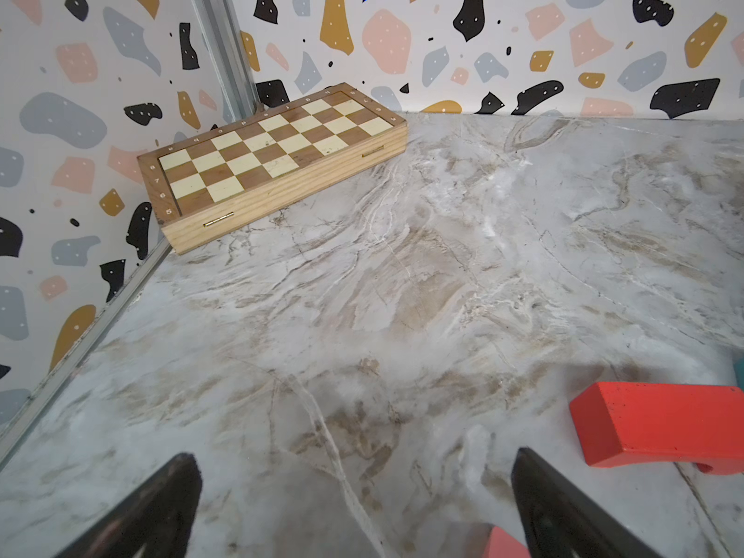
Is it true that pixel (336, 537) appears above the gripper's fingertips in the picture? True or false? False.
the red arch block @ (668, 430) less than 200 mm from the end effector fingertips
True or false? True.
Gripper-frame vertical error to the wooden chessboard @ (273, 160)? For the arm to point straight at the wooden chessboard @ (273, 160), its up/down shift in the gripper frame is 56 mm up.
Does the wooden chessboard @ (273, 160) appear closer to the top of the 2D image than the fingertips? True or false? True.
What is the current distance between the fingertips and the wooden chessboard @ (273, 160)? The fingertips are 256 mm from the wooden chessboard @ (273, 160).
